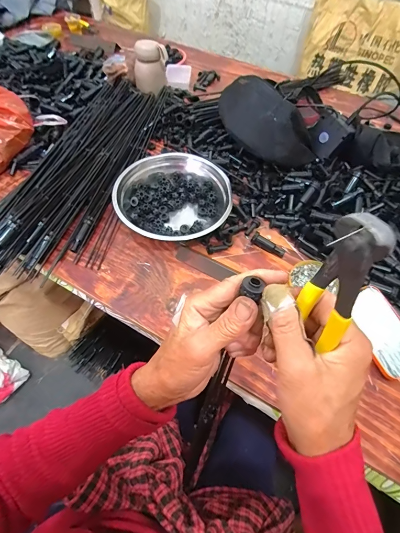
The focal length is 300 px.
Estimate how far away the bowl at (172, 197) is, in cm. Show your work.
Edge pixels: (111, 198), (232, 198)
Actual size ≈ 23.6 cm
Apparent size = 232 − 111 = 121 px
Distance from the camera = focal length × actual size ÷ apparent size = 300 × 23.6 ÷ 121 = 58.5 cm
